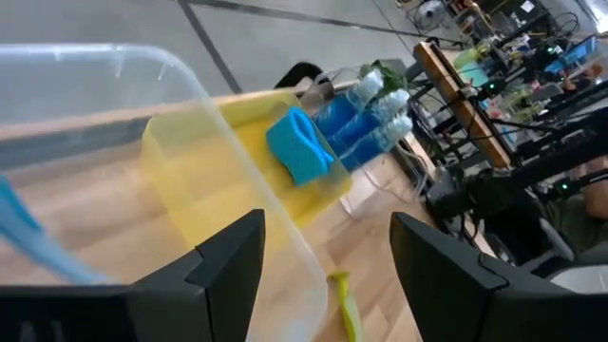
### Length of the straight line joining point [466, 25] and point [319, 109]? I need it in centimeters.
Roughly 546.7 cm

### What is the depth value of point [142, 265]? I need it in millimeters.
Roughly 305 mm

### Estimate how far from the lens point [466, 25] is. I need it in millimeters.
Roughly 4848 mm

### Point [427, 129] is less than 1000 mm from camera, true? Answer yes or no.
No

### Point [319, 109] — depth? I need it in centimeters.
Roughly 55.6 cm

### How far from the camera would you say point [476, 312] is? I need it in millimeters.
Roughly 63 mm

